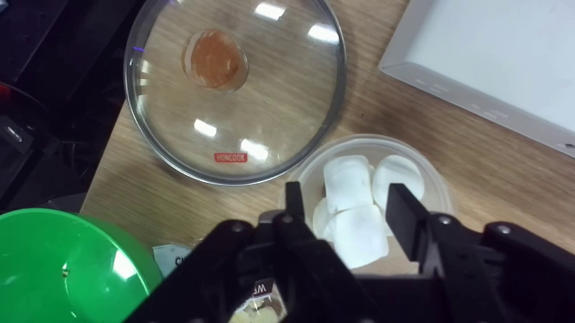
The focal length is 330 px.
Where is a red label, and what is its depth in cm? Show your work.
Location: (222, 157)
Edge pixels: (214, 157), (247, 157)
Size in the image = 247 - 214 = 33 px
Actual size ≈ 2.5 cm
Depth = focal length * actual size / size in the image = 330 * 2.5 / 33 = 25.0 cm
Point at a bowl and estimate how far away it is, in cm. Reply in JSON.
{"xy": [81, 275], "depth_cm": 27.8}
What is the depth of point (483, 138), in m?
0.236
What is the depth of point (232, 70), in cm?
19.5
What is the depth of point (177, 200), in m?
0.269
